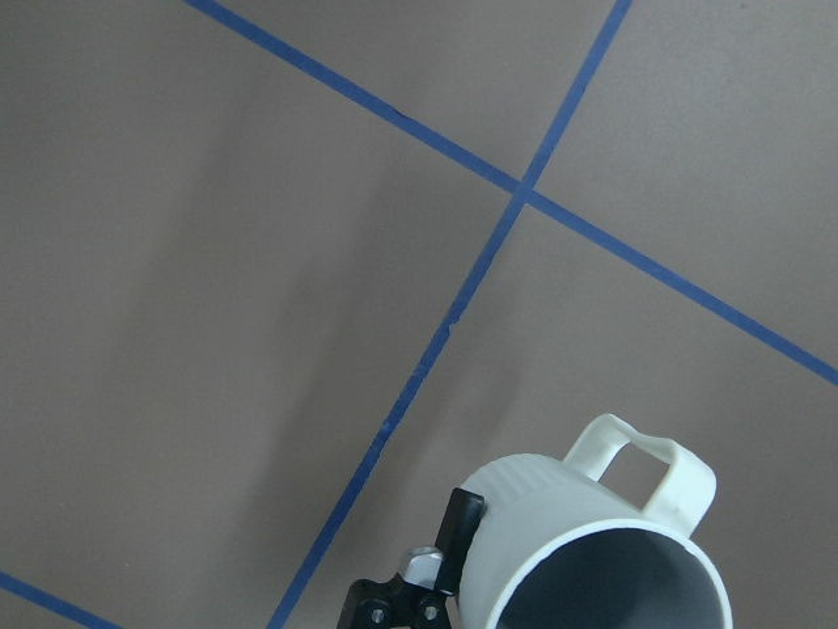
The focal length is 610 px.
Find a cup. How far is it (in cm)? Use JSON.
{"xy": [533, 553], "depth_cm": 19.6}
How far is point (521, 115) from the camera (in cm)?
40.8
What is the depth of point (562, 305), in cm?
42.0
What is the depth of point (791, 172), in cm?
42.7
